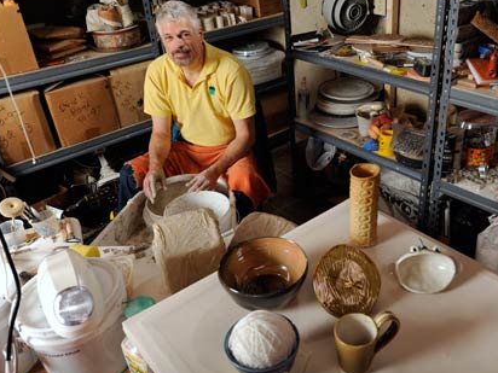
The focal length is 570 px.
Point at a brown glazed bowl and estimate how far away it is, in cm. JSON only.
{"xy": [264, 272], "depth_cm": 152.4}
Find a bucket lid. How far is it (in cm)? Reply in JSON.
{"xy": [34, 308], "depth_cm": 141.4}
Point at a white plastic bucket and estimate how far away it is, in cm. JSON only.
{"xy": [84, 349], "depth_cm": 139.7}
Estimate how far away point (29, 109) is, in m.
2.651
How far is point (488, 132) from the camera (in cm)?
258.7
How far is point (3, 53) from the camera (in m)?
2.542
